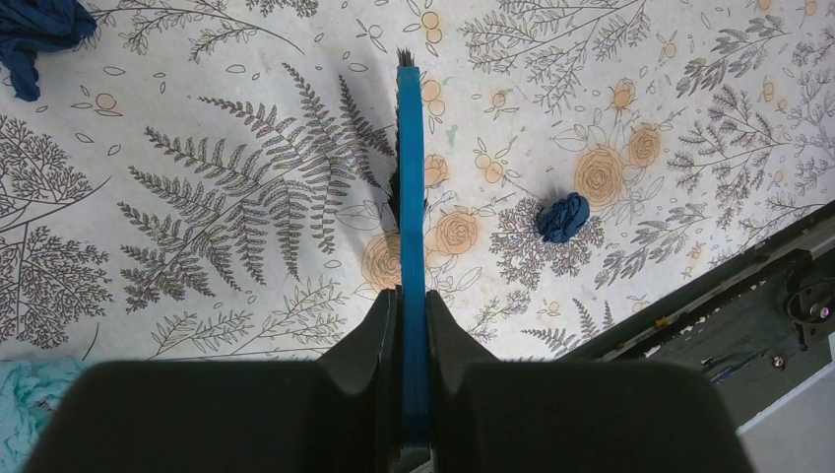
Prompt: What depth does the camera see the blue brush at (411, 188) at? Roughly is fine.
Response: 15 cm or so.

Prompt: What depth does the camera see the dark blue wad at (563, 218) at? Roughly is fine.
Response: 26 cm or so.

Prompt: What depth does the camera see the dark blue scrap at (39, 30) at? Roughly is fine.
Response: 17 cm or so.

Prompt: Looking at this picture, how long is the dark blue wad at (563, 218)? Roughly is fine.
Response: Probably 3 cm.

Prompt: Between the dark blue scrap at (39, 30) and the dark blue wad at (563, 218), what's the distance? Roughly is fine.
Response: It comes to 27 cm.

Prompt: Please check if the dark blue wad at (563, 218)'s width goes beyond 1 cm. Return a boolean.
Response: True

